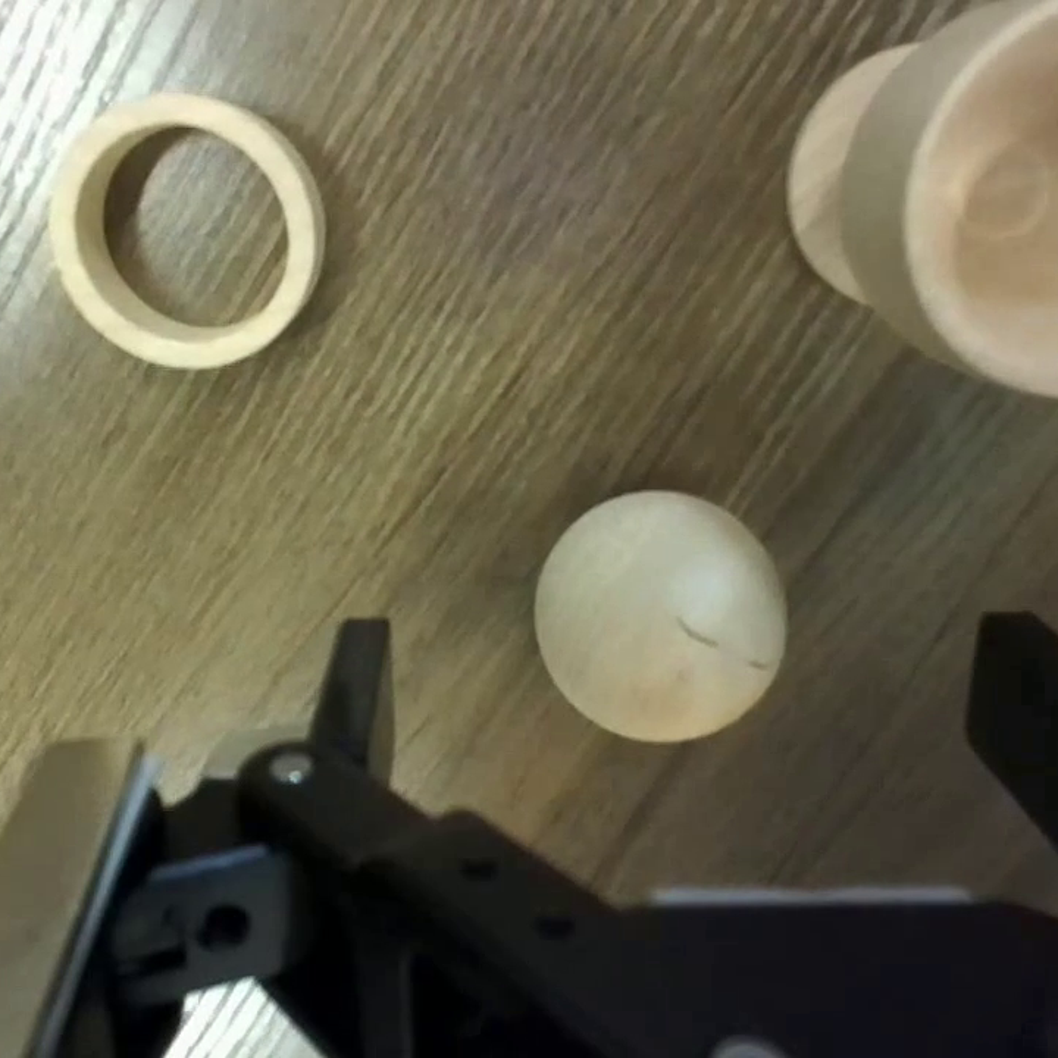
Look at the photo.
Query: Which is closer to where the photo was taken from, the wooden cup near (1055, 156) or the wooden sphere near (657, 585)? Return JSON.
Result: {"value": "wooden cup"}
